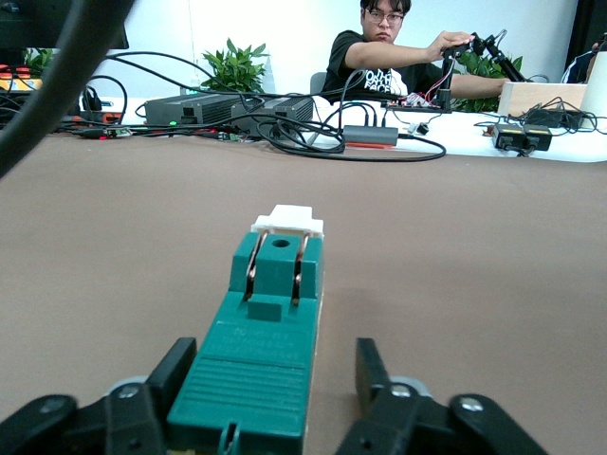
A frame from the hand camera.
| depth to the switch at (269,333) | 6.0 inches |
| more distant: the spot at pixel (30,135) or the spot at pixel (377,193) | the spot at pixel (377,193) |
| distance camera to the spot at pixel (487,252) | 11.2 inches |
| depth to the spot at pixel (328,284) | 9.5 inches |
| Euclidean the switch at (269,333)–the spot at pixel (328,284) | 3.7 inches |
| the spot at pixel (221,181) camera distance | 17.1 inches |
| measured distance the spot at pixel (30,135) to the spot at pixel (377,193) | 13.7 inches |
